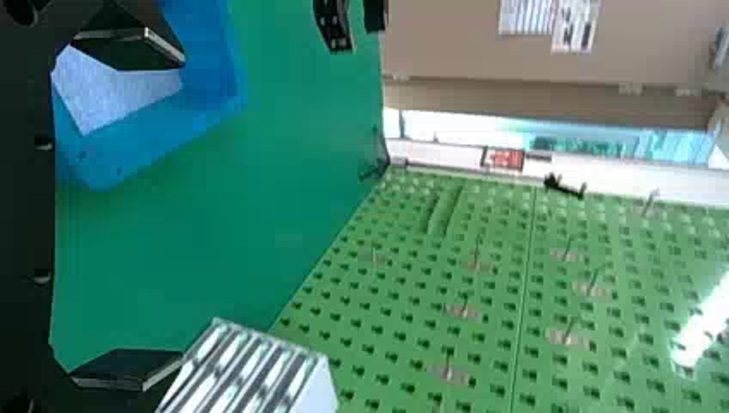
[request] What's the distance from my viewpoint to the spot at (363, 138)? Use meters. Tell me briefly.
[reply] Roughly 1.106 m.
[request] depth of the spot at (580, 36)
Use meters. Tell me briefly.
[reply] Estimated at 2.050 m.
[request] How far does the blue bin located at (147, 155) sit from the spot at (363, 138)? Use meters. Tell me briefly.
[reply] Roughly 0.780 m.
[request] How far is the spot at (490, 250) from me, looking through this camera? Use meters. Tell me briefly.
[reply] 0.950 m, roughly.
